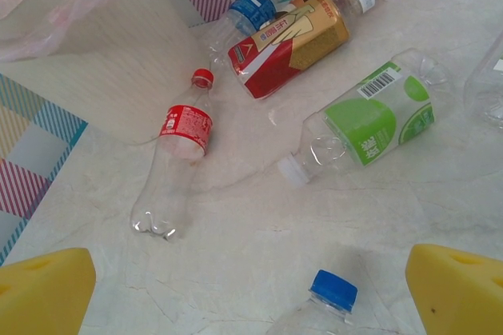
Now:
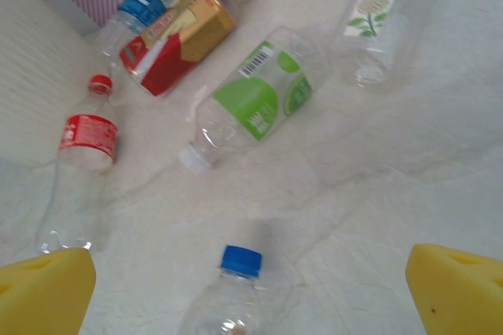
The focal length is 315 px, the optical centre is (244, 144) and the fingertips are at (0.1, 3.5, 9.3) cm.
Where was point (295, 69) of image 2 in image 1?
[423, 98]
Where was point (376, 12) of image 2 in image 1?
out of view
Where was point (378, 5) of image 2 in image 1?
out of view
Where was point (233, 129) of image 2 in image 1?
[342, 150]
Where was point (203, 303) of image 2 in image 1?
[286, 322]
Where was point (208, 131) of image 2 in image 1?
[314, 146]
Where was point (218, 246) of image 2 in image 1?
[303, 264]
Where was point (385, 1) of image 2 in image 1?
out of view
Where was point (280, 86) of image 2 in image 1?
[402, 113]
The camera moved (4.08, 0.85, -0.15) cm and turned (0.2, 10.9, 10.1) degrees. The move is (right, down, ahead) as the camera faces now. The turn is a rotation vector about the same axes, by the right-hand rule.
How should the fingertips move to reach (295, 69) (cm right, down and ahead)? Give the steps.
In image 1: (423, 98)
Lens distortion: small
Without the rotation = (423, 98) rotated by (-0.2, -10.9, -10.1) degrees = (341, 80)
Parallax in x = 341 - 295 = 46 px
Pixels from centre = 341 - 244 = 97 px
Depth = (focal length * move right - pixels from centre * move ahead) / parallax = (315 * 4.08 - 97 * (-0.15)) / 46 = (1285.2 - (-14.55)) / 46 = 1299.75 / 46 = 28.3 cm
Right of the camera = (x - centre x) * depth / focal length = (295 - 244) * 28.3 / 315 = 4.6 cm
Down from the camera = (y - centre y) * depth / focal length = (69 - 144) * 28.3 / 315 = -6.7 cm
From the fingertips = (right, down, depth) - fingertips = (4.6, -6.7, 28.3) - (0.1, 3.5, 9.3) = (4.5, -10.2, 19.0) cm
If I closed now, would that point be between the fingertips? no
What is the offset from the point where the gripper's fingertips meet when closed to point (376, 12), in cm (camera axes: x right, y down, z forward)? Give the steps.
In image 1: out of view, so can't triangulate
Depth by eye ~ 24.6 cm
Right of the camera = (x - centre x) * depth / focal length = (376 - 244) * 24.6 / 315 = 10.3 cm
Down from the camera = (y - centre y) * depth / focal length = (12 - 144) * 24.6 / 315 = -10.3 cm
From the fingertips = (right, down, depth) - fingertips = (10.3, -10.3, 24.6) - (0.1, 3.5, 9.3) = (10.2, -13.8, 15.3) cm
If I closed now, would that point be between the fingertips? no
